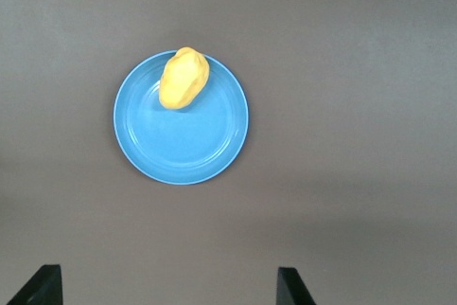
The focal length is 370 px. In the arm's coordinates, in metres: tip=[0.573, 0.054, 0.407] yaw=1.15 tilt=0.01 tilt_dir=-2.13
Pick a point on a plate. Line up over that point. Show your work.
Plate: at (185, 145)
Going straight down, the gripper lands at: (190, 150)
Offset right in the image: about -0.006 m
Offset up in the image: about 0.008 m
Image right, in the arm's axes = (cos(yaw), sin(yaw)) = (cos(1.15), sin(1.15)) = (0.408, 0.913)
Image up, in the arm's axes = (-sin(yaw), cos(yaw)) = (-0.913, 0.408)
Move = offset right * image right + offset up * image up = -0.006 * (0.408, 0.913) + 0.008 * (-0.913, 0.408) = (-0.010, -0.002) m
New position = tip + move = (0.573, 0.054) + (-0.010, -0.002) = (0.563, 0.052) m
Distance to move = sqrt((-0.010)^2 + (-0.002)^2) = 0.010 m
Lined up to begin with (within 0.02 m)? 0.010 < 0.02, so yes
